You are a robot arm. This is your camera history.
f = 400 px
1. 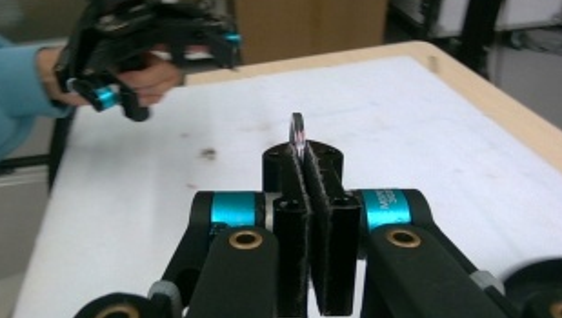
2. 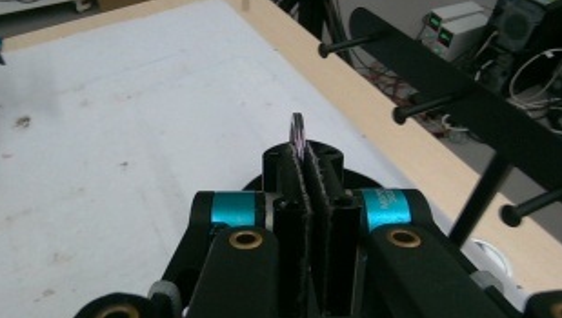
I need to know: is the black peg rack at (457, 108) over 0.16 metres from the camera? Yes
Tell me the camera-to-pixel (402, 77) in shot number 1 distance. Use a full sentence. Relative to the camera, pixel (402, 77) in shot number 1 sits at a depth of 0.577 metres.
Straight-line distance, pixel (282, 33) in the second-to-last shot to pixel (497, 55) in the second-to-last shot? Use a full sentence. The distance from pixel (282, 33) in the second-to-last shot to pixel (497, 55) in the second-to-last shot is 1.202 metres.
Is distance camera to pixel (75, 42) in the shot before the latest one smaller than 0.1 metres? No
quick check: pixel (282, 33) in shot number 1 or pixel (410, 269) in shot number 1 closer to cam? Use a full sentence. Of pixel (282, 33) in shot number 1 and pixel (410, 269) in shot number 1, the one in front from the camera's view is pixel (410, 269) in shot number 1.
